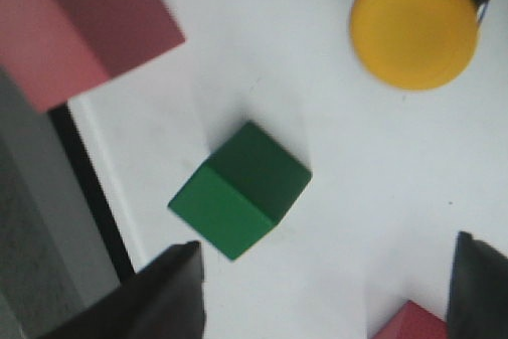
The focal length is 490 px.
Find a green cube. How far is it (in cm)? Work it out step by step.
Pixel: (239, 193)
Edges: (203, 235), (280, 146)
Span in the image = sqrt((280 - 203)^2 + (235 - 146)^2) = 118 px
Real span ≈ 6.3 cm
Depth = focal length * real span / span in the image = 490 * 6.3 / 118 = 26.2 cm
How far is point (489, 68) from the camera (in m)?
0.210
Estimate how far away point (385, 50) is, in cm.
14.5
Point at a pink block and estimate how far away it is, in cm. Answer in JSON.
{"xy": [83, 18], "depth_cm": 21.3}
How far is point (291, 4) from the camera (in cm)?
23.0
